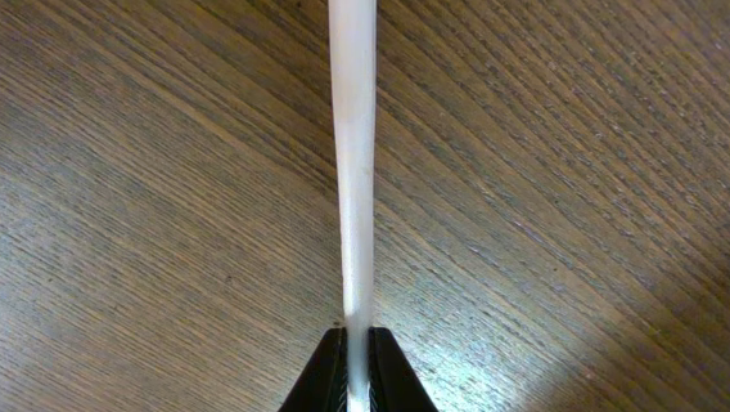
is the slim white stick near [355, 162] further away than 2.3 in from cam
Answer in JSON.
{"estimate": true}

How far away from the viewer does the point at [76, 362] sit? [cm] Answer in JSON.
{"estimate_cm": 13.7}

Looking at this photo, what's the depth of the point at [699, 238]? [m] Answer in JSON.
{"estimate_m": 0.120}

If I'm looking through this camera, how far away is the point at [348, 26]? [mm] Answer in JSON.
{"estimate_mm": 98}

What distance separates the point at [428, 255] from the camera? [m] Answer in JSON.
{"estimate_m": 0.122}

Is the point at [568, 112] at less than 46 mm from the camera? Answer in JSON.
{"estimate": false}

